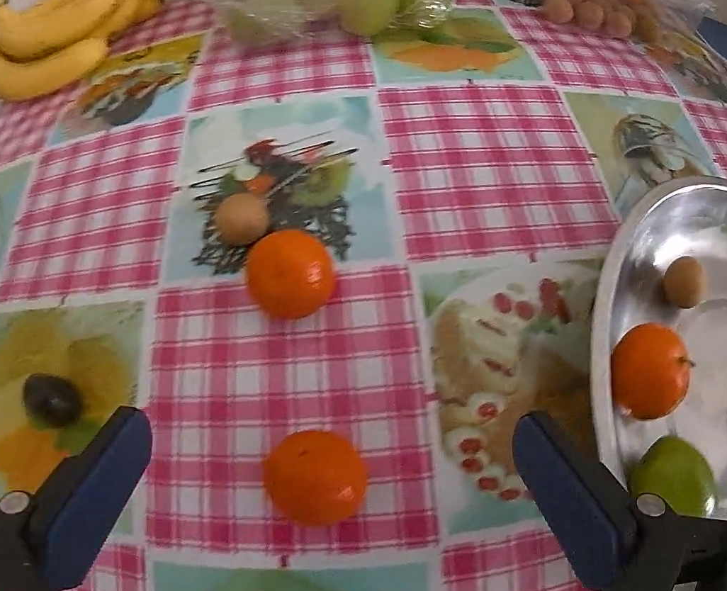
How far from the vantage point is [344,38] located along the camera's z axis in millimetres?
275

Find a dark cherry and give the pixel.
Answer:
(54,398)

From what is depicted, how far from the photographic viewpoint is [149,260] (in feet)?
0.678

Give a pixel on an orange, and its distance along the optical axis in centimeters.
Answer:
(316,478), 13.7 centimeters

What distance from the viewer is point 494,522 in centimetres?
15.3

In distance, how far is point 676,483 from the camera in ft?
0.409

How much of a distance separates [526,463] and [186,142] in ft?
0.808

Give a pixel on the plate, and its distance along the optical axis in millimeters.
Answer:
(676, 209), 182 millimeters

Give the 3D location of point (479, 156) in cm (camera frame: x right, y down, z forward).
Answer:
(6.5, -7.7, 22.8)

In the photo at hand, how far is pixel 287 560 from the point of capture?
148 mm

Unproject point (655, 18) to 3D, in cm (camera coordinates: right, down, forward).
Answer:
(28.2, -25.4, 27.8)

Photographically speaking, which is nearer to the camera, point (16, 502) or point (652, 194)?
point (16, 502)

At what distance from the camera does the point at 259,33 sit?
255 mm

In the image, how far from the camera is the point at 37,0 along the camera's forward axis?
27.8cm

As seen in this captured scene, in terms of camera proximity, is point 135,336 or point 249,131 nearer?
point 135,336

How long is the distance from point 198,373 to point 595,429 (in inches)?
6.46

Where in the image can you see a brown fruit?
(241,217)

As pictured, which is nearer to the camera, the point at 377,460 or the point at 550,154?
the point at 377,460

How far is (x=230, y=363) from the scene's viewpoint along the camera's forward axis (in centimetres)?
18.4

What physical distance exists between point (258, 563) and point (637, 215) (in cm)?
22.2

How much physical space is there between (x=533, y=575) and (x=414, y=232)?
0.545 feet
